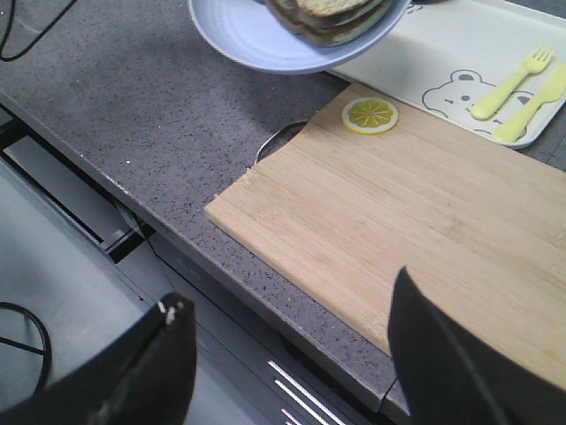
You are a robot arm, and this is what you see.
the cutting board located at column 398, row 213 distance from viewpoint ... 38.3 cm
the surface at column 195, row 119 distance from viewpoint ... 50.8 cm
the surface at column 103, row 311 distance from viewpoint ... 131.8 cm
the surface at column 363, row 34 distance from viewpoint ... 40.7 cm
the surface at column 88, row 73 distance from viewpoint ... 58.3 cm
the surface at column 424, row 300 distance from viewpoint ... 10.2 cm
